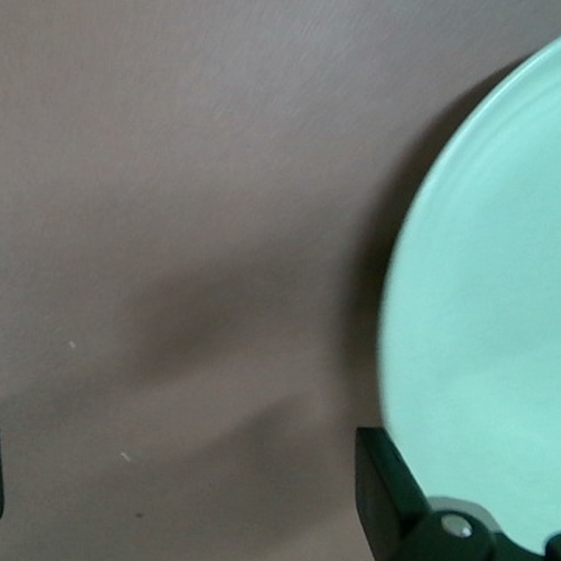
jaw alignment to the mint green plate seen at (547,311) (millimetres; use signs: + is right and up): [+115, +28]
TCP to the mint green plate seen at (547,311) along tool axis (millimetres): 28
